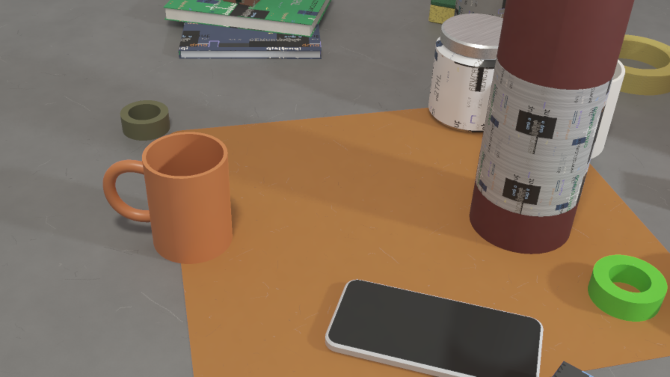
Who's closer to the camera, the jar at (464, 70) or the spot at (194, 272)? spot at (194, 272)
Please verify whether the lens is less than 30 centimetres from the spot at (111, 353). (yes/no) No
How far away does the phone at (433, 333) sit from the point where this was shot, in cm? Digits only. 55.3
